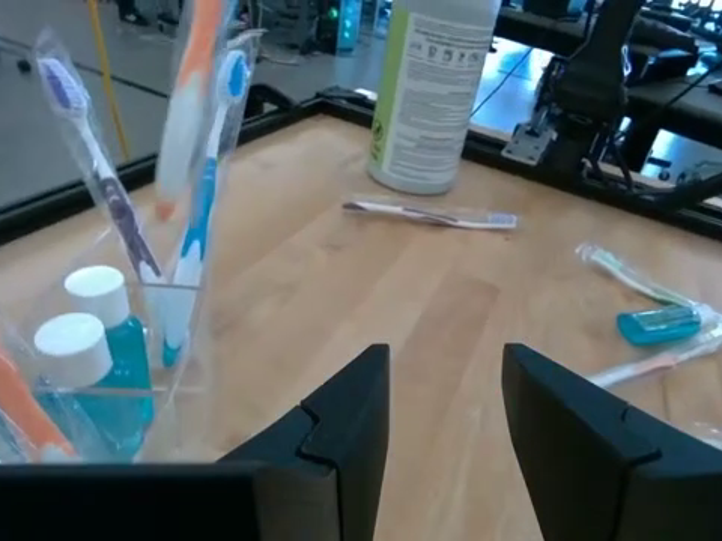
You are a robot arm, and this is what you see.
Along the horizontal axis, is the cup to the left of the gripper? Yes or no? Yes
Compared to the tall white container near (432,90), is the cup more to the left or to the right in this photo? left
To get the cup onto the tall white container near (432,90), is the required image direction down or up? up
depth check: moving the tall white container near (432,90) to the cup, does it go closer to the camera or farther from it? closer
